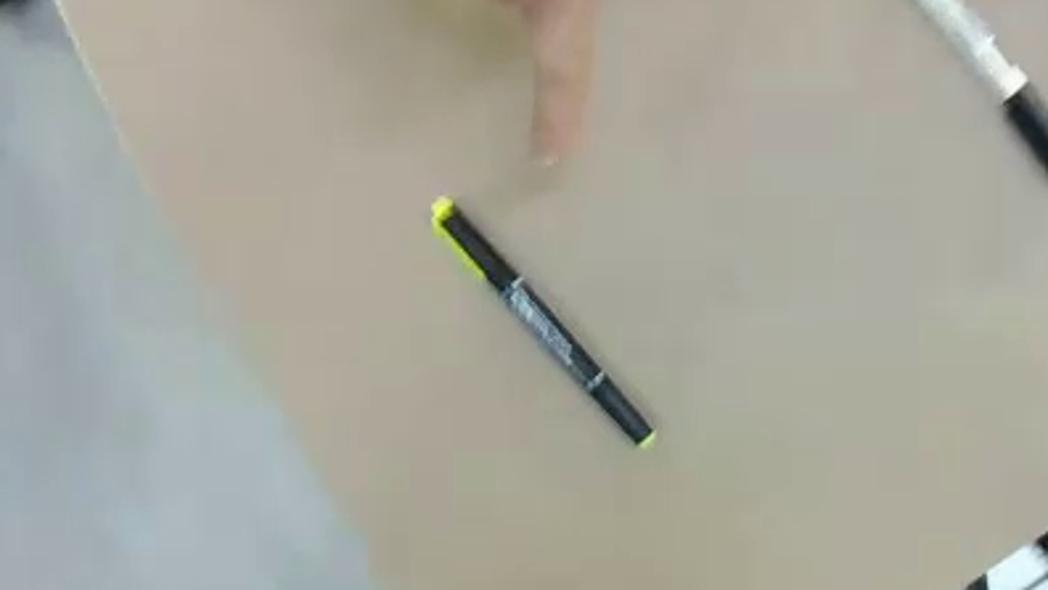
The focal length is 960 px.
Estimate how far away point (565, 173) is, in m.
0.40
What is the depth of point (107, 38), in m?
0.40
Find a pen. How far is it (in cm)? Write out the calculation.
Pixel: (453, 226)
Edges: (434, 206), (652, 444)
Size in the image = √((652 - 434)² + (444 - 206)²) = 323 px
Actual size ≈ 13.4 cm
Distance = focal length · actual size / size in the image = 960 · 13.4 / 323 = 39.8 cm
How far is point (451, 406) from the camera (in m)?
0.41
